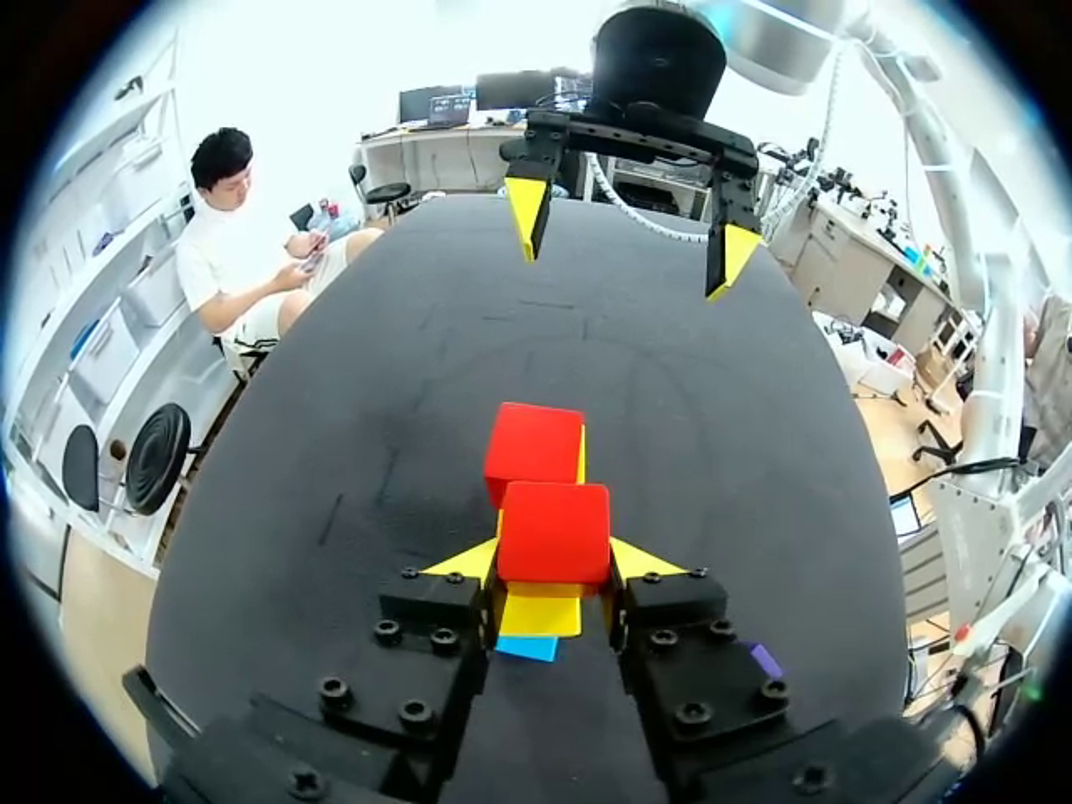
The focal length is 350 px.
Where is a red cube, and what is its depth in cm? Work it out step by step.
Position in the image: (556, 523)
Opposite edges: (502, 531), (609, 533)
Size in the image = √((609 - 502)² + (533 - 531)²) = 107 px
Physical size ≈ 3.0 cm
Distance from the camera = focal length × physical size / size in the image = 350 × 3.0 / 107 = 9.8 cm
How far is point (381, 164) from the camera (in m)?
2.149
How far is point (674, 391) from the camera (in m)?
0.299
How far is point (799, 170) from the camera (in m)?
1.254
